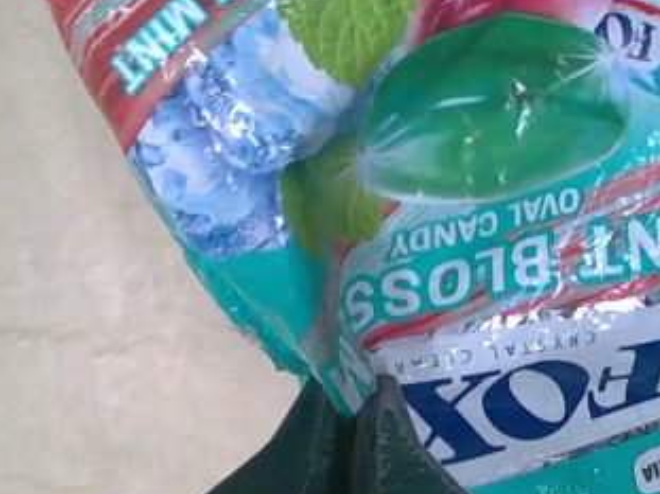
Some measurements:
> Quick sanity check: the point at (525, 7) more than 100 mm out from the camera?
yes
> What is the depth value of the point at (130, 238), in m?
around 0.199 m
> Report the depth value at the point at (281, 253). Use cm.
around 12.0 cm
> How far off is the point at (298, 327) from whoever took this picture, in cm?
around 12.3 cm
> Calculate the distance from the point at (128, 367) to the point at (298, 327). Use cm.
around 9.6 cm
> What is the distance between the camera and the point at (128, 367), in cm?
around 20.6 cm
